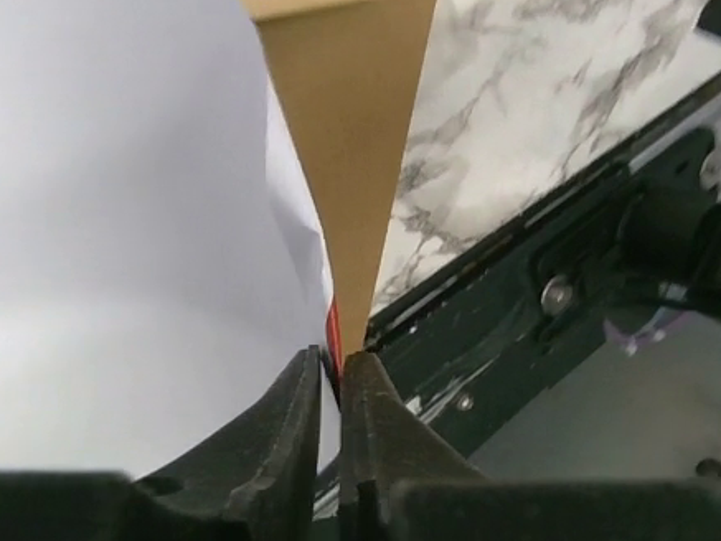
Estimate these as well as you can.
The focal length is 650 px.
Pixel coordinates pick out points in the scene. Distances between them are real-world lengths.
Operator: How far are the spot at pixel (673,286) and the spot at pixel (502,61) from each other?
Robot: 0.198 m.
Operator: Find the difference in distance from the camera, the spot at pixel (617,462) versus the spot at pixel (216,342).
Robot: 0.259 m.
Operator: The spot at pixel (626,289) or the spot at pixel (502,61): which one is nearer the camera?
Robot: The spot at pixel (502,61).
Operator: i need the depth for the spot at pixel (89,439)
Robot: 0.290 m.
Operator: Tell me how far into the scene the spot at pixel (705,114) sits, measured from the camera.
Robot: 0.492 m.
